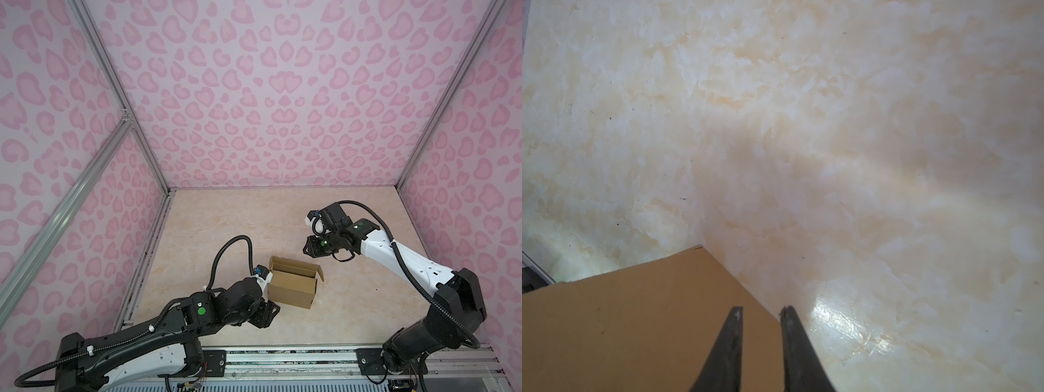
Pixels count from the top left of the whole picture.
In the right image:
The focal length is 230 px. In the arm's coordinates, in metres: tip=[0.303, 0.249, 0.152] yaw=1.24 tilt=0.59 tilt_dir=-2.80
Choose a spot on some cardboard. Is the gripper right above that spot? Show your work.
Cardboard: at (597, 337)
Where the gripper would land: (814, 242)
Error right in the picture ≈ -0.101 m
Error up in the picture ≈ -0.029 m
Picture right, in the arm's axes = (cos(yaw), sin(yaw)) = (cos(1.24), sin(1.24)) = (0.325, 0.946)
Picture up, in the arm's axes = (-sin(yaw), cos(yaw)) = (-0.946, 0.325)
Move = error right · picture right + error up · picture up = -0.101 · (0.325, 0.946) + (-0.029) · (-0.946, 0.325) = (-0.005, -0.105) m
Goal = tip + move = (0.303, 0.249) + (-0.005, -0.105) = (0.298, 0.144) m
Length of the move = √((-0.005)² + (-0.105)²) = 0.105 m
Lined up (within 0.02 m)? 0.105 ≥ 0.02, so no
